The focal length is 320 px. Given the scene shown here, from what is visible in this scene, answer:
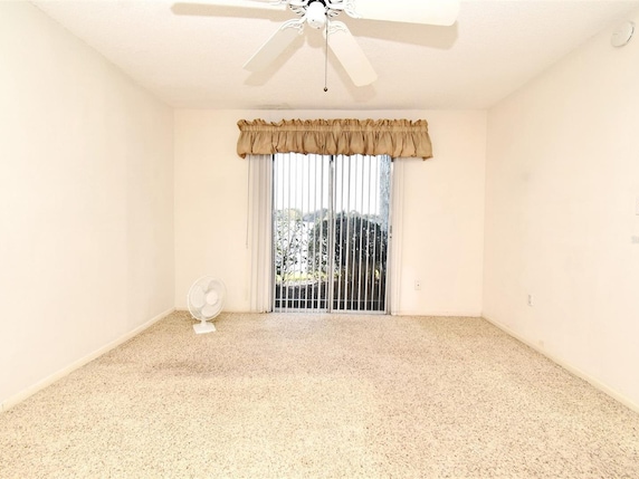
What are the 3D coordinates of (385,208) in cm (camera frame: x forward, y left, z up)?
(362, -75, 35)

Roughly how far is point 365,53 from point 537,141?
1613 millimetres

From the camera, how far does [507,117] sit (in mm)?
3114

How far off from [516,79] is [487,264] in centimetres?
180

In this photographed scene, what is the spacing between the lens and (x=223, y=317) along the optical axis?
342 centimetres

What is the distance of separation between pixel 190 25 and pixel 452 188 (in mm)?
2885

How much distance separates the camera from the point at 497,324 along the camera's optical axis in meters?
3.25

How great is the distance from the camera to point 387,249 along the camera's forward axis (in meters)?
3.62

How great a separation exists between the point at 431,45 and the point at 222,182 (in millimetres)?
2425

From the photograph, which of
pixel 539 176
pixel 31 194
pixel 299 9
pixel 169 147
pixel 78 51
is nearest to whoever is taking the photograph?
pixel 299 9

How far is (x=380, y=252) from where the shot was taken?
143 inches

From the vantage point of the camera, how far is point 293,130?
343 cm

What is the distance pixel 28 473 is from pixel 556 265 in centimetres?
329

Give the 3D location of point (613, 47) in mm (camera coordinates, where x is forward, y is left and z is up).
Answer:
(1962, -1788, 1167)

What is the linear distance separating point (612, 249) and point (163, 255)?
3710 millimetres

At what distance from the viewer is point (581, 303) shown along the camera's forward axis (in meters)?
2.20

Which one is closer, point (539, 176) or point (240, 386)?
point (240, 386)

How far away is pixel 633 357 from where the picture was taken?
5.99 feet

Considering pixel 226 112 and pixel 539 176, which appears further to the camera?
pixel 226 112

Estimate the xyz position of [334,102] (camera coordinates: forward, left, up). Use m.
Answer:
(3.28, -0.15, 1.42)

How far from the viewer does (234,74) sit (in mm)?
2681

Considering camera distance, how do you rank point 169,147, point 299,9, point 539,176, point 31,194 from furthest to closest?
point 169,147 → point 539,176 → point 31,194 → point 299,9

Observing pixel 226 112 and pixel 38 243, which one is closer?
pixel 38 243
